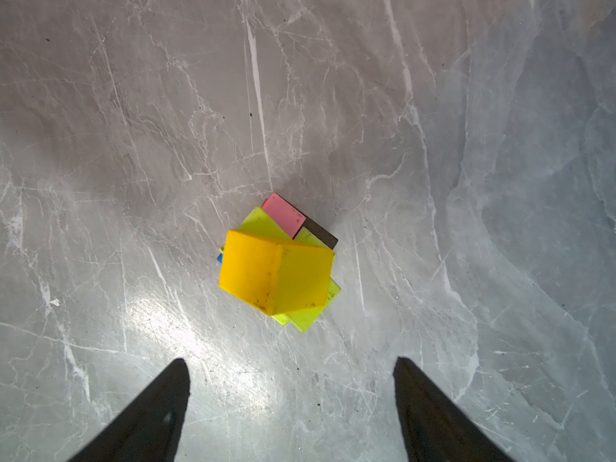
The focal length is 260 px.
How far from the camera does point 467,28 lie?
226 millimetres

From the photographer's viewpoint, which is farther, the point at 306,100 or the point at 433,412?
the point at 306,100

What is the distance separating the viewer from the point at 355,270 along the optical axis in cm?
23.0

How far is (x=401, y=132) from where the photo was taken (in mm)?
226

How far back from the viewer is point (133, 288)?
214 mm

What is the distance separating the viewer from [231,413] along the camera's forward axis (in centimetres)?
22.9

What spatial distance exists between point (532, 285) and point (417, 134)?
0.162 m

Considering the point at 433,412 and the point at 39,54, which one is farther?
the point at 39,54

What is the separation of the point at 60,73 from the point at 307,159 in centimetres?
21.6

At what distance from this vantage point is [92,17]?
19.8 centimetres

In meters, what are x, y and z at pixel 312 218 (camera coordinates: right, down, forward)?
(0.003, -0.011, 0.224)

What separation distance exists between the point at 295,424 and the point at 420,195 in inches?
8.62

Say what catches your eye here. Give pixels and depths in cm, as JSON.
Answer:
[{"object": "brown bar", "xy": [323, 235], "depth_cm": 19.5}, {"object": "yellow triangular prism", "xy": [273, 276], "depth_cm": 10.7}, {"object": "pink bar", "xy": [284, 214], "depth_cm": 17.6}]

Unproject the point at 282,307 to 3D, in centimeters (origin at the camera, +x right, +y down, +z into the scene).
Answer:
(-1.1, 3.0, 11.1)

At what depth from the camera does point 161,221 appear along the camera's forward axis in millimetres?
213

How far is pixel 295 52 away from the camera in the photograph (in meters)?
0.214

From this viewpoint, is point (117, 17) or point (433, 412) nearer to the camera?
point (433, 412)

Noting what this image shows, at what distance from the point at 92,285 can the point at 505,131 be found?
1.236ft
